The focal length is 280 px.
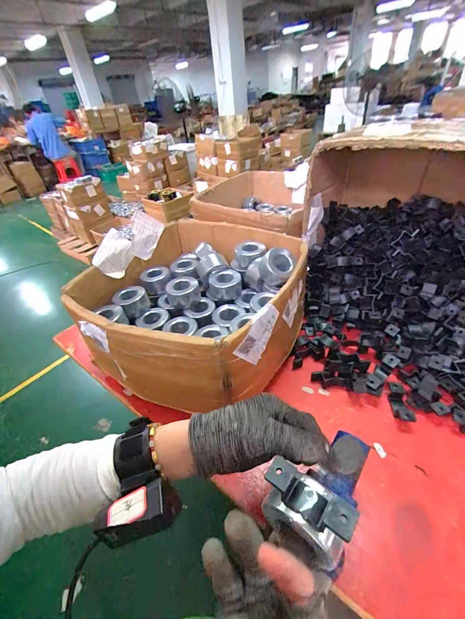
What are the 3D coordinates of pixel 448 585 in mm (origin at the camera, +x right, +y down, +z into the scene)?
(212, 271, 270)

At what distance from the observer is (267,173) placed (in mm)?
908

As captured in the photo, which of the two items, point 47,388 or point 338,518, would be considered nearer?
point 338,518

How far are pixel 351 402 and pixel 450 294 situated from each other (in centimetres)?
27.6

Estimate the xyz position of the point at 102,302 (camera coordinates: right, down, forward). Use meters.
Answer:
(-0.242, -0.013, 0.514)

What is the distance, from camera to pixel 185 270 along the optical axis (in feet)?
1.89

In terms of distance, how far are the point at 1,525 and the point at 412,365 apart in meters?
0.55

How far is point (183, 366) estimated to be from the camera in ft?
1.16

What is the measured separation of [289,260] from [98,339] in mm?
343

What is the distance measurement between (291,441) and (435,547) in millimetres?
225

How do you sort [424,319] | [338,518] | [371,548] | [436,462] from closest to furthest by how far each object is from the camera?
[338,518]
[371,548]
[436,462]
[424,319]

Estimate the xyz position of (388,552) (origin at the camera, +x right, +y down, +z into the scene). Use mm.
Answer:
(166, 259, 294)

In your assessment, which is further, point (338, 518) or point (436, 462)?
point (436, 462)

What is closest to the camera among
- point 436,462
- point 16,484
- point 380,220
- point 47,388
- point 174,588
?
point 16,484

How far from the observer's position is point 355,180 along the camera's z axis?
60.6 cm

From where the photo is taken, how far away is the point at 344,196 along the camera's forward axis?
642 mm

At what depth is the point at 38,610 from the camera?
1.210 ft

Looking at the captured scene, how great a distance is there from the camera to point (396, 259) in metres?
0.55

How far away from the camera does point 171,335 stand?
1.106 ft

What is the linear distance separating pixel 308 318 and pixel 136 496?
444 millimetres

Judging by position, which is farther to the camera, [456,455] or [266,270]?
[266,270]

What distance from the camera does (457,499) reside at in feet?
1.07

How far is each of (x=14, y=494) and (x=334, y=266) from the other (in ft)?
1.93
